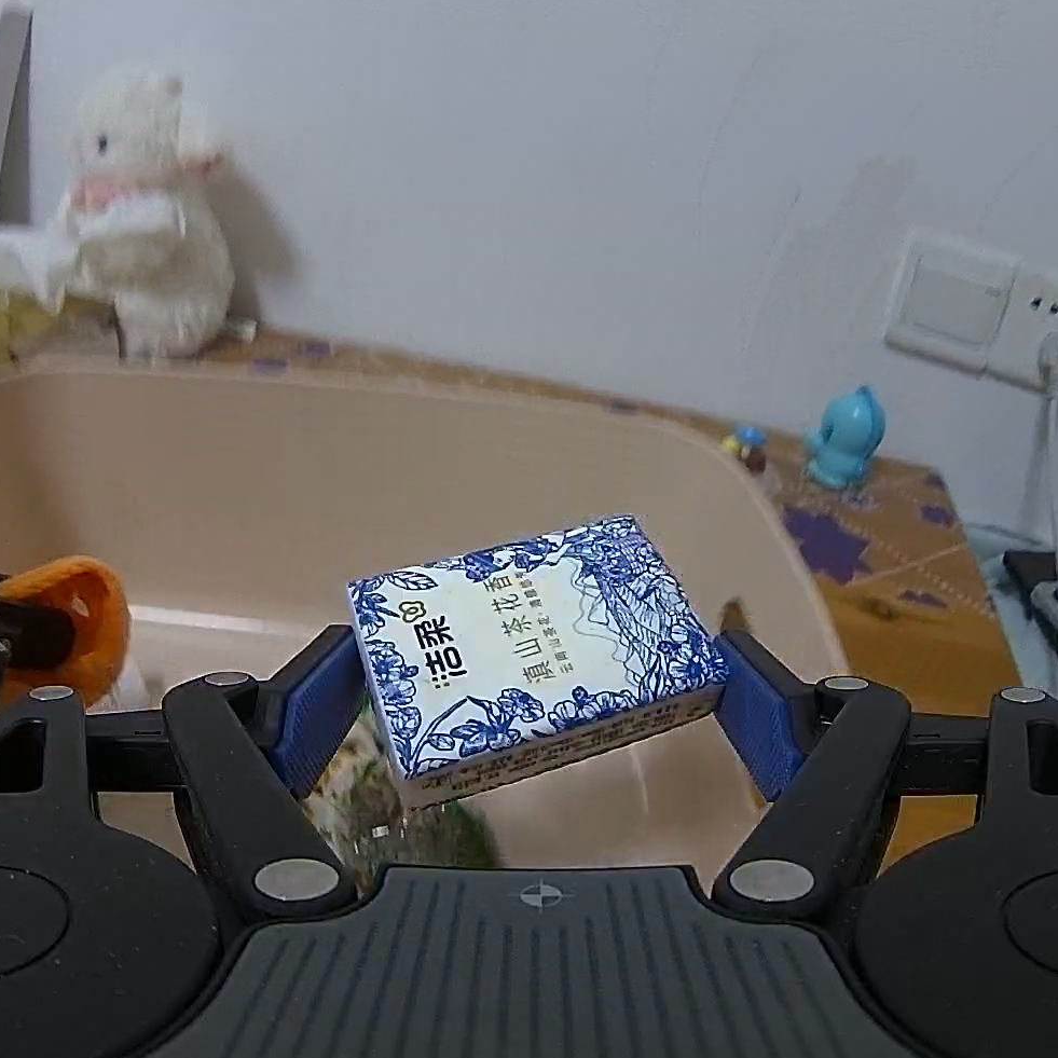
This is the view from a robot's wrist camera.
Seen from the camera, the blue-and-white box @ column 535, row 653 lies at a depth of 12.8 cm.
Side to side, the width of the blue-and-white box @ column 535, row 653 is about 5.6 cm.
